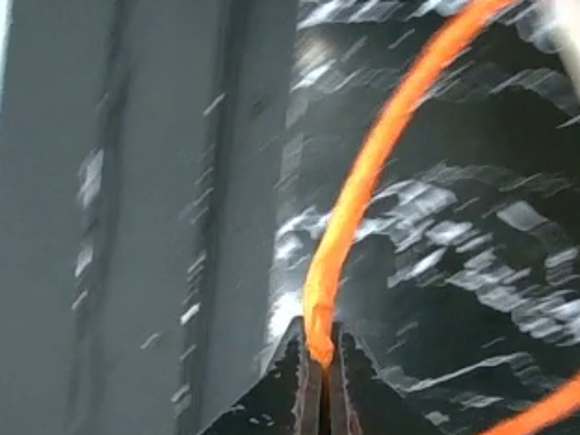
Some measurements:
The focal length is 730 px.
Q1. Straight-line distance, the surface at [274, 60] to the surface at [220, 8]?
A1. Approximately 4.0 cm.

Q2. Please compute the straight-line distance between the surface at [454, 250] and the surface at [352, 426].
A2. I get 30.1 cm.

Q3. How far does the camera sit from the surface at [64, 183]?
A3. Roughly 39.9 cm.

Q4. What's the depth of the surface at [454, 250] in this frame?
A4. Maybe 37.9 cm.

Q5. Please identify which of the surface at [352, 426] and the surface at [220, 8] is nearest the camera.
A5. The surface at [352, 426] is closest.

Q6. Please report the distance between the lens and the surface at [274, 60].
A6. It's 39.5 cm away.

